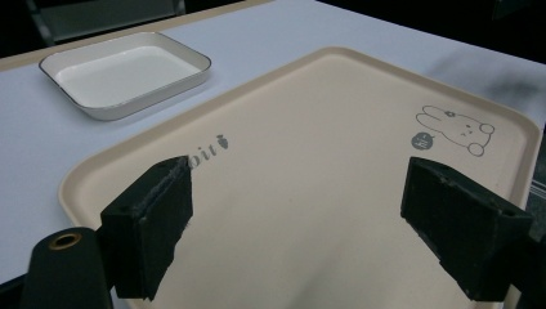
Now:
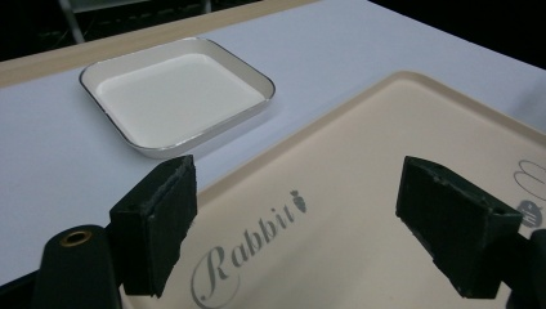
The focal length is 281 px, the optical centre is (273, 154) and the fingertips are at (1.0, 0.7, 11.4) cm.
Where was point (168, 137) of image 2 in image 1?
[115, 103]
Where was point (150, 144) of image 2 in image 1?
[96, 106]
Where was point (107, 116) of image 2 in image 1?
[61, 89]
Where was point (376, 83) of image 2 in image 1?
[304, 55]
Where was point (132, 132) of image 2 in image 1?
[81, 98]
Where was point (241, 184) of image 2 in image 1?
[174, 132]
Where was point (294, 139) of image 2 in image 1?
[222, 98]
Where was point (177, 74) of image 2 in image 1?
[129, 61]
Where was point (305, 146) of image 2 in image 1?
[234, 104]
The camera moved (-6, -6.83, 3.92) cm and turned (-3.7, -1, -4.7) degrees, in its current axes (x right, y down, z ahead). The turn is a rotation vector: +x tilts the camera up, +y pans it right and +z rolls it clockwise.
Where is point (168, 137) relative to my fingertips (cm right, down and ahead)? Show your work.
In image 1: (115, 103)
Lens distortion: small
Without the rotation = (115, 103) rotated by (3.7, 1, 4.7) degrees = (124, 72)
Disparity in y = 72 - 137 = -65 px
Pixels from centre = 72 - 154 = -82 px
Depth = (focal length × move down - pixels from centre × move ahead) / disparity = (281 × (-6.83) - (-82) × 3.92) / (-65) = (-1919.23 - (-321.44)) / (-65) = -1597.79 / (-65) = 24.6 cm
Right of the camera ≈ -9.3 cm
Down from the camera ≈ -1.6 cm
From the fingertips = (right, down, depth) - fingertips = (-9.3, -1.6, 24.6) - (1.0, 0.7, 11.4) = (-10.3, -2.3, 13.2) cm
Would closing now pinch that exact spot? no
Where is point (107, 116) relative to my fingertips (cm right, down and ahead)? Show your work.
In image 1: (61, 89)
Lens distortion: small
Without the rotation = (61, 89) rotated by (3.7, 1, 4.7) degrees = (71, 53)
Disparity in y = 53 - 116 = -63 px
Pixels from centre = 53 - 154 = -101 px
Depth = (focal length × move down - pixels from centre × move ahead) / disparity = (281 × (-6.83) - (-101) × 3.92) / (-63) = (-1919.23 - (-395.92)) / (-63) = -1523.31 / (-63) = 24.2 cm
Right of the camera ≈ -14.5 cm
Down from the camera ≈ -3.3 cm
From the fingertips = (right, down, depth) - fingertips = (-14.5, -3.3, 24.2) - (1.0, 0.7, 11.4) = (-15.5, -4.0, 12.8) cm
Would closing now pinch that exact spot? no
